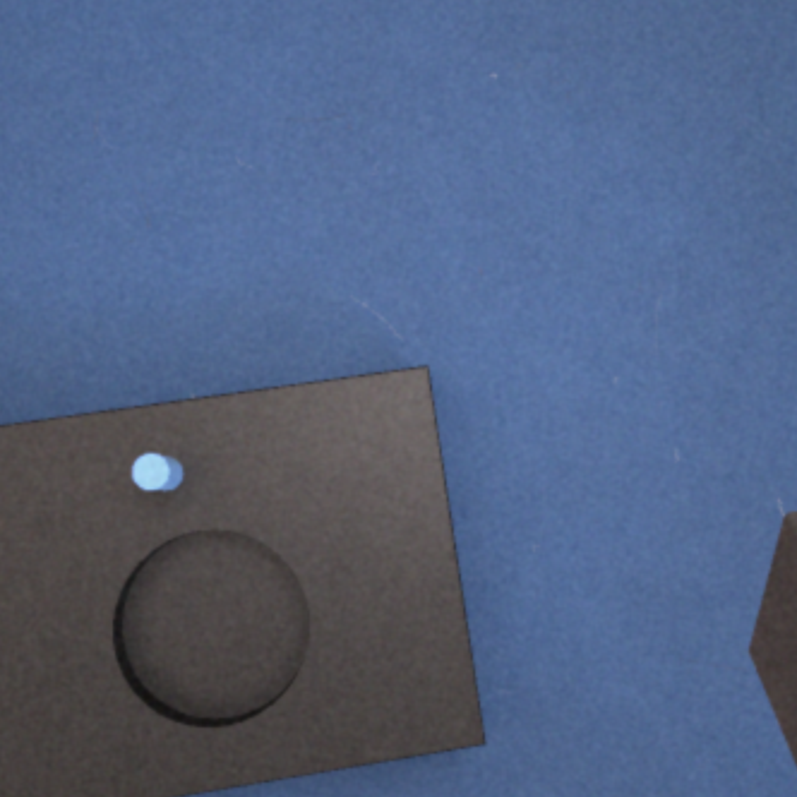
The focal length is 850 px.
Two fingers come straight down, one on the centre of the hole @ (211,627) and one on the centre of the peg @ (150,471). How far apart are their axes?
Around 3 centimetres.

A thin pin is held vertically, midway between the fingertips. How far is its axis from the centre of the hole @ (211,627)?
Around 3 centimetres.

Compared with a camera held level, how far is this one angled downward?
Around 83 deg.

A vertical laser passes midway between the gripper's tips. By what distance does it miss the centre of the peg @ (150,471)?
Around 4 centimetres.

